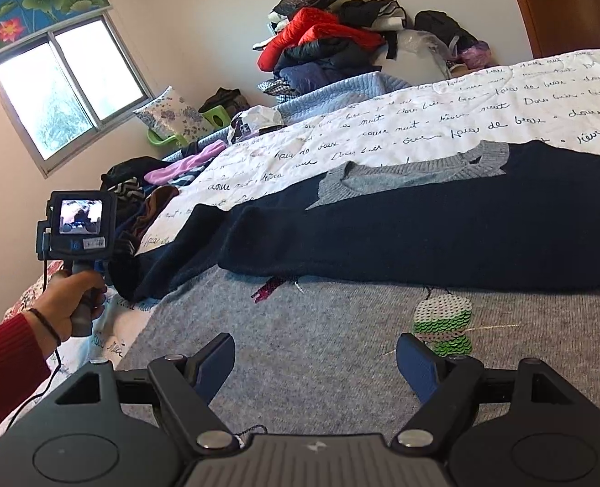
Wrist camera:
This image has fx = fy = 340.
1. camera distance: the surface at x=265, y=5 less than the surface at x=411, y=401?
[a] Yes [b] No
[b] No
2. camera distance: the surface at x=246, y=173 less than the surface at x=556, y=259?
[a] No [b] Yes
[a] No
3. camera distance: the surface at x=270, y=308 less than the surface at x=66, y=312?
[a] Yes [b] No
[a] Yes
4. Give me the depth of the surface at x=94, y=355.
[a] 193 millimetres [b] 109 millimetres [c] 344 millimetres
[c] 344 millimetres
